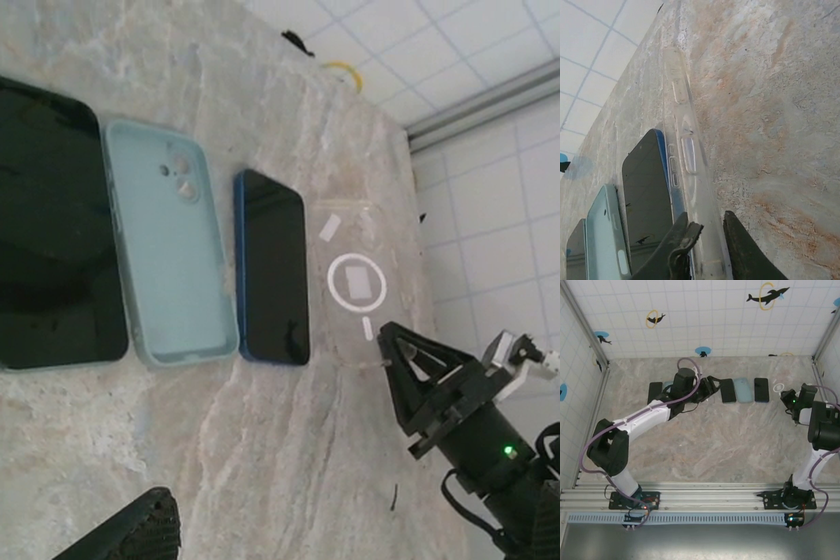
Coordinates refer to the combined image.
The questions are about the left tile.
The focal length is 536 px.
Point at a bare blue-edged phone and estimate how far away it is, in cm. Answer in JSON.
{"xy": [273, 266], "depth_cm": 40.5}
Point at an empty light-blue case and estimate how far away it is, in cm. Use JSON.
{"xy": [173, 243], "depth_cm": 34.1}
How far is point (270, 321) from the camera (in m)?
0.39
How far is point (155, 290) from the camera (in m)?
0.32
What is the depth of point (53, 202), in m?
0.27
